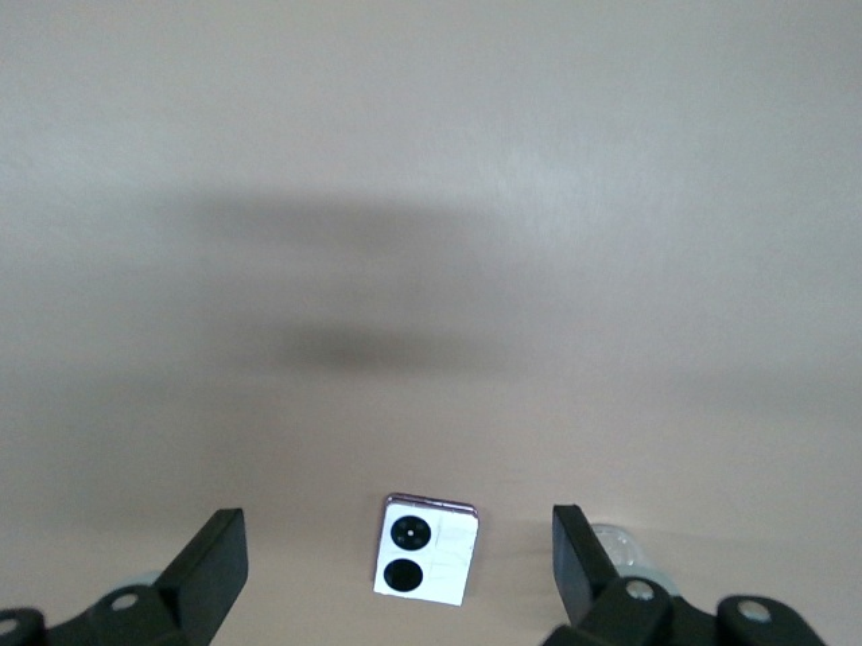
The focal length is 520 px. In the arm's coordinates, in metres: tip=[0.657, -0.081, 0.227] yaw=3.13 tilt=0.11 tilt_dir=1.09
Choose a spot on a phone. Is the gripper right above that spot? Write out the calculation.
Phone: at (427, 552)
Going straight down, the gripper lands at: (431, 340)
Offset right in the image ≈ -0.005 m
Offset up in the image ≈ -0.173 m
Image right, in the arm's axes = (cos(yaw), sin(yaw)) = (cos(3.13), sin(3.13)) = (-1.000, 0.012)
Image up, in the arm's axes = (-sin(yaw), cos(yaw)) = (-0.012, -1.000)
Move = offset right × image right + offset up × image up = -0.005 × (-1.000, 0.012) + (-0.173) × (-0.012, -1.000) = (0.007, 0.173) m
New position = tip + move = (0.657, -0.081) + (0.007, 0.173) = (0.664, 0.092) m
Distance to move = √(0.007² + 0.173²) = 0.173 m
Lined up (within 0.02 m)? 0.173 ≥ 0.02, so no
